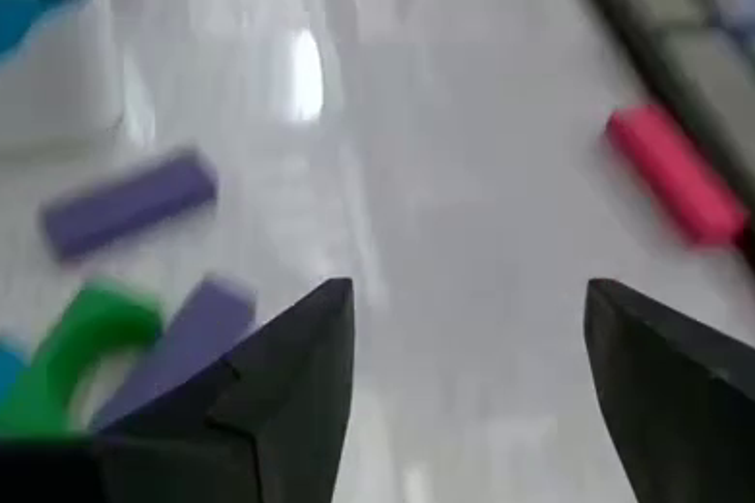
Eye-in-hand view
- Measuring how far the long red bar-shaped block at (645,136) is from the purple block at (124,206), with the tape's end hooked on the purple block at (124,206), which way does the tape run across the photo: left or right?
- right
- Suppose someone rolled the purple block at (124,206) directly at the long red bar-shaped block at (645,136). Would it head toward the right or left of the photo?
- right
